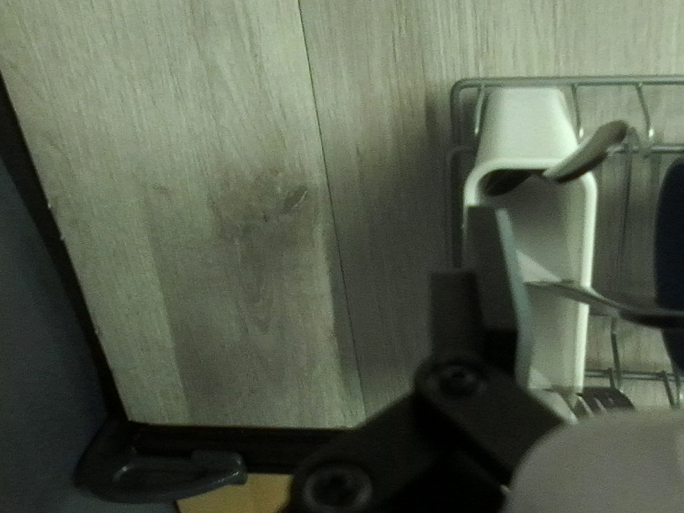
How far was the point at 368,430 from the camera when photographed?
0.105 metres

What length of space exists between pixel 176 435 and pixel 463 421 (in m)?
0.436

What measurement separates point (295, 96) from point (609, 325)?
205 millimetres

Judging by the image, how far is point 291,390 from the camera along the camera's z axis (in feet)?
1.542

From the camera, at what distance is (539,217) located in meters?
0.283

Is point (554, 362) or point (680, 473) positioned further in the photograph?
point (554, 362)

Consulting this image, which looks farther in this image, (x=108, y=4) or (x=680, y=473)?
(x=108, y=4)

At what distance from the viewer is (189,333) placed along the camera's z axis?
46.4cm

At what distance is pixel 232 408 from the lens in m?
0.488

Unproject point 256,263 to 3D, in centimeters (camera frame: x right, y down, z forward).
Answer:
(-4.7, 0.3, 42.8)

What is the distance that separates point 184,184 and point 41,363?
15.3 centimetres

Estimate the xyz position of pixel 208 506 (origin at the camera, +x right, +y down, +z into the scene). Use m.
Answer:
(-0.090, 0.171, 0.537)

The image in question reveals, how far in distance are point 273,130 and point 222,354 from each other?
0.152 m

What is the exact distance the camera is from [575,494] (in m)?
0.072

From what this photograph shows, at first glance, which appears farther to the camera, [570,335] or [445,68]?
[445,68]

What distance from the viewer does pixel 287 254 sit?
421mm

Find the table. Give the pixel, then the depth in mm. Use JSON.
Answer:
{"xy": [180, 130], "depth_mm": 397}

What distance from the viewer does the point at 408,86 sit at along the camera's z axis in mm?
358
